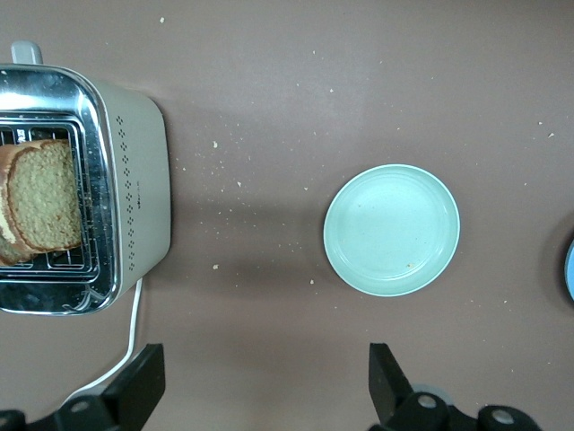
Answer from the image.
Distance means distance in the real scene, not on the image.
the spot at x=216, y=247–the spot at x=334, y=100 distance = 28cm.
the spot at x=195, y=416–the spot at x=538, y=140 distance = 70cm.
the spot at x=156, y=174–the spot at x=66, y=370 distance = 40cm.
